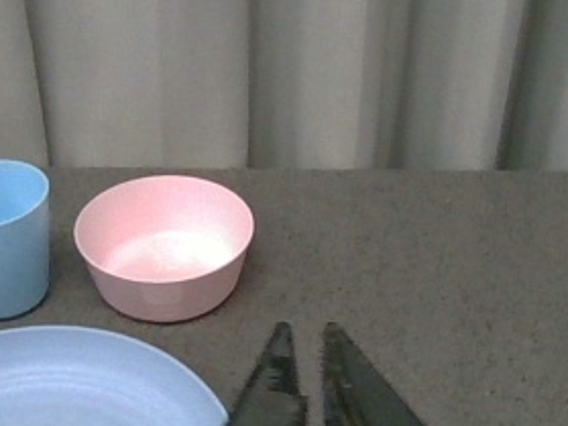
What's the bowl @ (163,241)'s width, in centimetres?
The bowl @ (163,241): about 11.5 cm.
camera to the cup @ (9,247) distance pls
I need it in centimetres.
The cup @ (9,247) sits about 50.3 cm away.
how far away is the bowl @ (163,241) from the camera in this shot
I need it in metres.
Depth: 0.604 m.
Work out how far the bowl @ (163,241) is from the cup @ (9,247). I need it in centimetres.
approx 13.5 cm
